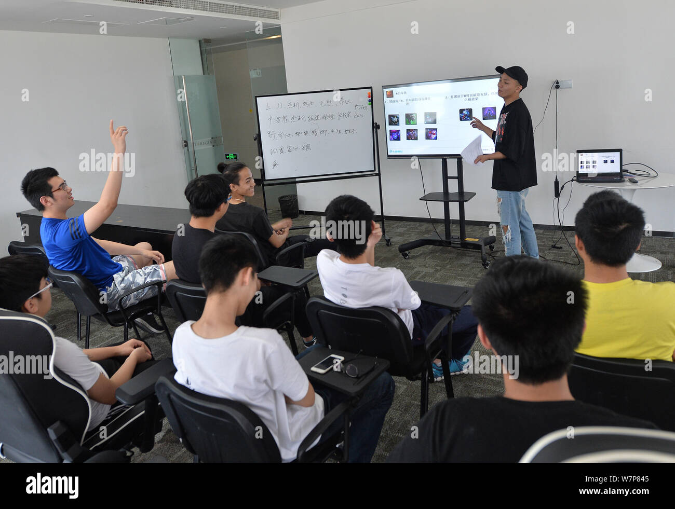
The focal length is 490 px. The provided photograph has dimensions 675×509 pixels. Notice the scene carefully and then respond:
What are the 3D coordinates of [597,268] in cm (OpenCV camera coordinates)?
(87, 5, 164)

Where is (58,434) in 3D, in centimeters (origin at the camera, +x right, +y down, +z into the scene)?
(-86, 56, 152)

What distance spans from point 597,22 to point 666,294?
4.21m

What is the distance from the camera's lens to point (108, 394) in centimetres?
178

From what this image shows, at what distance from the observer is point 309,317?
2078 millimetres

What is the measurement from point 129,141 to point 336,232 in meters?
5.57

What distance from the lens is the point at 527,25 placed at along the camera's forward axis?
498cm

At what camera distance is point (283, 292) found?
2990 mm

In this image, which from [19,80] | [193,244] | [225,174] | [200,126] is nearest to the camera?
[193,244]

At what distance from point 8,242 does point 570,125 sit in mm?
6215

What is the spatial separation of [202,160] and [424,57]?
3.64m

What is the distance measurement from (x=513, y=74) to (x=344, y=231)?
2.73 meters

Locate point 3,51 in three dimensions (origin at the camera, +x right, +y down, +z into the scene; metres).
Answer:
(-3.60, -2.19, 5.29)

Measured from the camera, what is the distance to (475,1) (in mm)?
5199

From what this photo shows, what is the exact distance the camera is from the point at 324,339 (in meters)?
2.13

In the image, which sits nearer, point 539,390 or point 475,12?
point 539,390

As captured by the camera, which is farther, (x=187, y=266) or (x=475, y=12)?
(x=475, y=12)

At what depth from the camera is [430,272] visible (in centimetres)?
444

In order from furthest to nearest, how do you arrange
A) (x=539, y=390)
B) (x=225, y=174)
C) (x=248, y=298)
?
(x=225, y=174) > (x=248, y=298) > (x=539, y=390)

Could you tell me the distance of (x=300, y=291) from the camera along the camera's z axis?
10.3 ft

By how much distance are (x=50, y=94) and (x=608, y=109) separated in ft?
20.0

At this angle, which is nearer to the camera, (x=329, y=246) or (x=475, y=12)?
(x=329, y=246)

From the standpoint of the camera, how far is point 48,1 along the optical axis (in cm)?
419
